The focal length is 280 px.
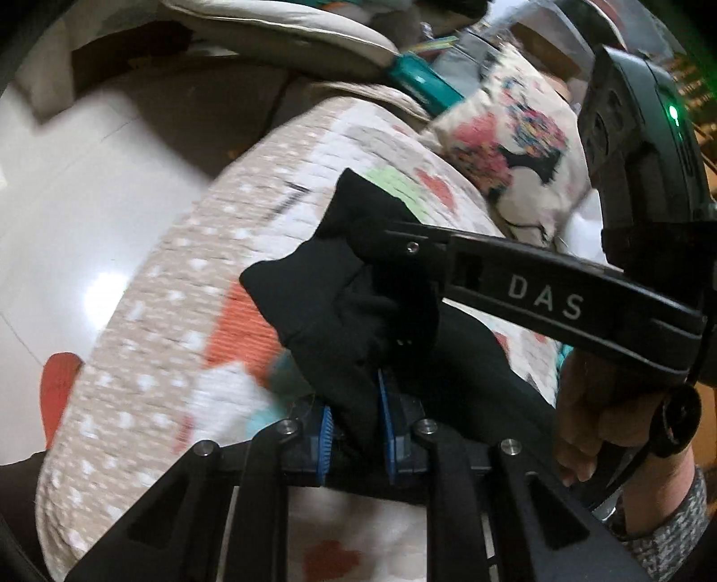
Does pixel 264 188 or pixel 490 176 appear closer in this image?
pixel 264 188

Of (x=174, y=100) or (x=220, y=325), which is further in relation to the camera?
(x=174, y=100)

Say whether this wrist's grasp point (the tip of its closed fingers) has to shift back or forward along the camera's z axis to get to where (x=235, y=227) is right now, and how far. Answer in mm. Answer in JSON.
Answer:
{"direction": "forward", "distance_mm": 62}

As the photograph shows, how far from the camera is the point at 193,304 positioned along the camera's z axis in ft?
0.503

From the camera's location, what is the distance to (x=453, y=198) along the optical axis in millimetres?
407

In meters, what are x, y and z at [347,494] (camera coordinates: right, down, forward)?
(-0.006, 0.124, 0.145)

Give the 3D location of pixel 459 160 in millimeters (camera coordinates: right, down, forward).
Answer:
(187, -258, 433)

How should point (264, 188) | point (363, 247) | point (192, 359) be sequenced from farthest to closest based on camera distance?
point (264, 188) → point (192, 359) → point (363, 247)

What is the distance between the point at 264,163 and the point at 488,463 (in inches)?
11.52

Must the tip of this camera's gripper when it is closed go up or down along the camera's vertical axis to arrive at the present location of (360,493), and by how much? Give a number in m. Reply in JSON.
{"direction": "down", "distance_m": 0.091}

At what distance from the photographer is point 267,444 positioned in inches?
2.69

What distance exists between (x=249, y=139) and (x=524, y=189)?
72.7cm

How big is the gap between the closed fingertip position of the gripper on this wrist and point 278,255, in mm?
108

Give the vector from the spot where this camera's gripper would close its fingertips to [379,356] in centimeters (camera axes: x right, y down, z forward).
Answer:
(1.0, -1.0, -0.7)

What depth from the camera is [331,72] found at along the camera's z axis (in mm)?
372

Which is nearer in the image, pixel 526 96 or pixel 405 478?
pixel 405 478

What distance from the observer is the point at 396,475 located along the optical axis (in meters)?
0.064

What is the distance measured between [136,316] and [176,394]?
6.5 centimetres

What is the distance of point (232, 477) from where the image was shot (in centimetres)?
6.3

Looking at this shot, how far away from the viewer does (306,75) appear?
42.4 cm

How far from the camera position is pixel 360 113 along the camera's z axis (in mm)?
356

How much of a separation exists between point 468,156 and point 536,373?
402 mm

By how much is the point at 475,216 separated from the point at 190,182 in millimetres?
618

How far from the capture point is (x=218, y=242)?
0.599 feet

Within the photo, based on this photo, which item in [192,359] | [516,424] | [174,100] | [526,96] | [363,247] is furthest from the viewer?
[174,100]

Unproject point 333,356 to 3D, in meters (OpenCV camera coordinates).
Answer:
(-0.010, 0.023, 0.114)

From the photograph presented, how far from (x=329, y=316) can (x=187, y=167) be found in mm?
655
